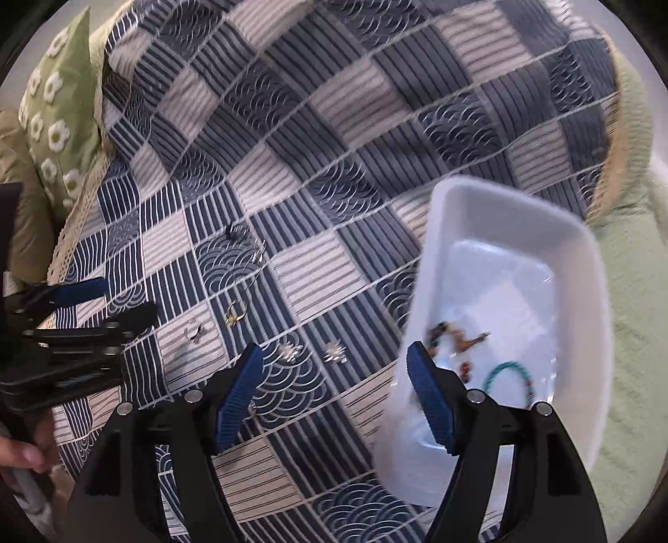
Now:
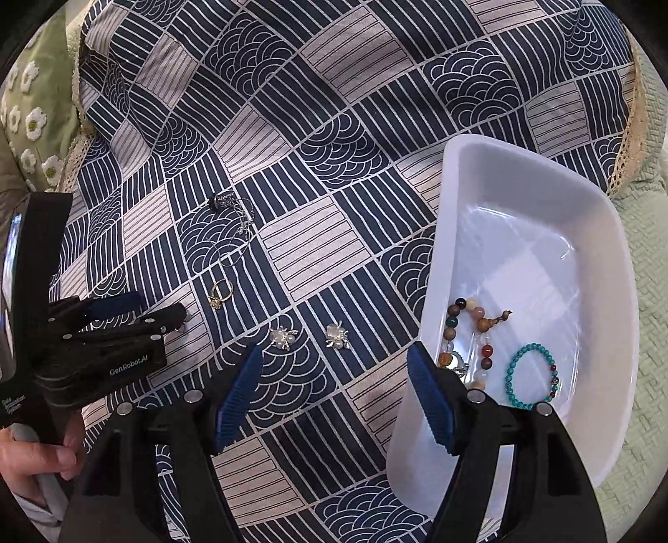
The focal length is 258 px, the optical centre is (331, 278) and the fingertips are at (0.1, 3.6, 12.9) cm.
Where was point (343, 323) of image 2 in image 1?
[342, 341]
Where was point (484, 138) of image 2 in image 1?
[470, 180]
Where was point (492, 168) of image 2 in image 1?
[476, 207]
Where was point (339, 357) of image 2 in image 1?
[337, 369]
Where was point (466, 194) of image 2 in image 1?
[452, 229]
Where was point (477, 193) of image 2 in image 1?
[463, 229]
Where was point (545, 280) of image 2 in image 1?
[524, 305]
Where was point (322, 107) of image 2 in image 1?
[328, 150]
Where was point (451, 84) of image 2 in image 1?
[442, 130]
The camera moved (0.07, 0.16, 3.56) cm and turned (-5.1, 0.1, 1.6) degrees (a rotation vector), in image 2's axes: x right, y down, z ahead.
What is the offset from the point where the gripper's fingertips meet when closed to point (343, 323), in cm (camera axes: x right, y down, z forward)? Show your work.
Match in image 1: (342, 341)
Lens distortion: small
With the camera's turn undone = (342, 341) rotated by (5.1, -0.1, -1.6) degrees = (343, 317)
Disparity in y = 317 - 323 = -6 px, too small to triangulate
Depth by eye ≈ 19.3 cm
Right of the camera = (x - centre x) · depth / focal length = (343 - 331) · 19.3 / 258 = 0.9 cm
Down from the camera = (y - centre y) · depth / focal length = (323 - 278) · 19.3 / 258 = 3.4 cm
Offset = (right, down, depth) - fingertips = (0.9, 3.4, 19.3) - (0.1, 3.6, 12.9) = (0.8, -0.2, 6.4) cm
Between the fingers? no
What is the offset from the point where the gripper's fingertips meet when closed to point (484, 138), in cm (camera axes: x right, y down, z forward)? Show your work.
Match in image 1: (470, 180)
Lens distortion: too large to triangulate
Depth by eye ≈ 17.6 cm
Right of the camera ≈ 13.7 cm
Down from the camera ≈ -12.5 cm
Offset = (right, down, depth) - fingertips = (13.7, -12.5, 17.6) - (0.1, 3.6, 12.9) = (13.6, -16.1, 4.7) cm
Between the fingers? no
